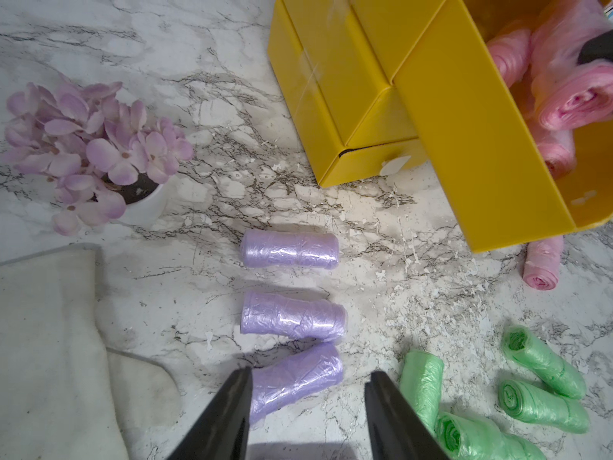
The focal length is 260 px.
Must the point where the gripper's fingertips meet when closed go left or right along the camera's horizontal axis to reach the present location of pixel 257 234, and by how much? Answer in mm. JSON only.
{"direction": "left", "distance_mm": 48}

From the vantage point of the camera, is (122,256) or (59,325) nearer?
(59,325)

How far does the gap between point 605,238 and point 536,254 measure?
26.1cm

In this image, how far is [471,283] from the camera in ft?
1.163

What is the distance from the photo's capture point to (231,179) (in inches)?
11.64

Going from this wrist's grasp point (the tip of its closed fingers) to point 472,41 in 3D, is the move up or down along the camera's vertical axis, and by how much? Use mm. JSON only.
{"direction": "up", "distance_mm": 149}

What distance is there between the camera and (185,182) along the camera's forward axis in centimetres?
27.8

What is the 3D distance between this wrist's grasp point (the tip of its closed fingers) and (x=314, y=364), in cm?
15.1

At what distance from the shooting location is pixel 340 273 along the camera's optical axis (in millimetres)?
299

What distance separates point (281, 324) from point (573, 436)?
41.3 cm

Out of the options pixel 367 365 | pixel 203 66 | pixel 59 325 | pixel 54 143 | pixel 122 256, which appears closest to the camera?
pixel 54 143

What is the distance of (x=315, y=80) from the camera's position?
0.276 meters

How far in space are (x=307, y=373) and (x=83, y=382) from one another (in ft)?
0.566

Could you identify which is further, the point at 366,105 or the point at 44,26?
the point at 44,26

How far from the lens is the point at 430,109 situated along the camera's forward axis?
176 millimetres

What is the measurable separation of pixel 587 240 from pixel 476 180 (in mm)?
515

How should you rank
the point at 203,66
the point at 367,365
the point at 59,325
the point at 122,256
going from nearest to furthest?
the point at 59,325, the point at 122,256, the point at 367,365, the point at 203,66

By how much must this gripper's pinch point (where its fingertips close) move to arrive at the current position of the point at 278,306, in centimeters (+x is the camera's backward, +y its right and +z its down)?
(-14.2, -2.5, 1.4)

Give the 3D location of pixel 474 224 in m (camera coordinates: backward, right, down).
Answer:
(-0.171, 0.111, -0.003)

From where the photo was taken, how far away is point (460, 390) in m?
0.297

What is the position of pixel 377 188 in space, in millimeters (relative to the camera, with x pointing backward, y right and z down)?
(-359, 99, -54)

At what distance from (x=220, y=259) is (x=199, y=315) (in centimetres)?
5.3

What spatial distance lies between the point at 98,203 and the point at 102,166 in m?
0.030

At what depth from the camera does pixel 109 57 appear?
297 mm

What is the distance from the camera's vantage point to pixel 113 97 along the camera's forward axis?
16.8cm

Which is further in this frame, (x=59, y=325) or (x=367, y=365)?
(x=367, y=365)

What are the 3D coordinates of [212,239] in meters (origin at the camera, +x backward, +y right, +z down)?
(-0.267, -0.097, 0.010)
